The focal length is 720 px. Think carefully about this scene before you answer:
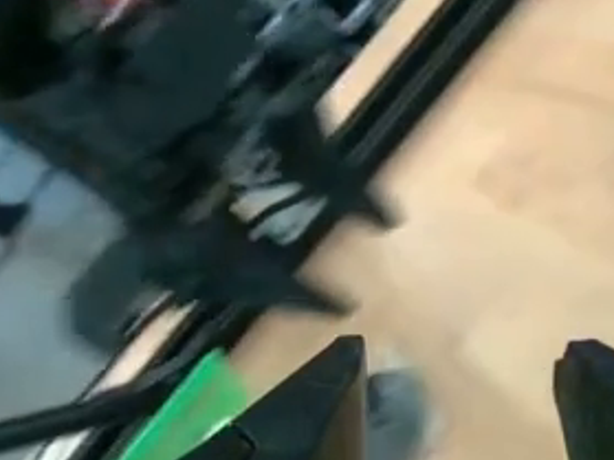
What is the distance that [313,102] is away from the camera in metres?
0.322

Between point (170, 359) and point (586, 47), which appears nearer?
point (586, 47)

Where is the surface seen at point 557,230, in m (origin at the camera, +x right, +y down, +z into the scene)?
(0.155, 0.000, 0.424)

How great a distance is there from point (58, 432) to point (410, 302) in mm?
308

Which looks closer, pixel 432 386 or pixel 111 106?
pixel 111 106

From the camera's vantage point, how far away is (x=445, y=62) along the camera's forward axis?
599 millimetres

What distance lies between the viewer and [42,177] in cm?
262.4

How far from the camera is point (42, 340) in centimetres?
331.1

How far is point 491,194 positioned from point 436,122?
0.121 m

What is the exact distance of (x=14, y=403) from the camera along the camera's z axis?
10.235 feet

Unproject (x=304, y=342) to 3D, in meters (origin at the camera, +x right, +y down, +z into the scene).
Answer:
(0.000, 0.087, 0.553)

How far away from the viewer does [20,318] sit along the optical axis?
373.0 centimetres

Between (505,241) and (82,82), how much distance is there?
276 millimetres

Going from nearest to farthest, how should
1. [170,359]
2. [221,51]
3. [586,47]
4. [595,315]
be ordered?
1. [221,51]
2. [595,315]
3. [586,47]
4. [170,359]

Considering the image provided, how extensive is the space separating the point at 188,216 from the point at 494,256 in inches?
9.10

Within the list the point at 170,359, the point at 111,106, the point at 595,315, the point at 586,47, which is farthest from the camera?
the point at 170,359

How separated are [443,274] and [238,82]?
23.9 centimetres

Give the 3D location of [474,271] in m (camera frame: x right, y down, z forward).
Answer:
(0.110, 0.027, 0.457)

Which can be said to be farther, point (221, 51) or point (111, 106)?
point (111, 106)

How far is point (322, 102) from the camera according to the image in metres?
0.327

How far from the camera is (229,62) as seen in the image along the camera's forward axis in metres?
0.270

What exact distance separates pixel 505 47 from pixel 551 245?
0.224 meters

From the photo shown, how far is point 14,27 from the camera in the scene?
265 millimetres
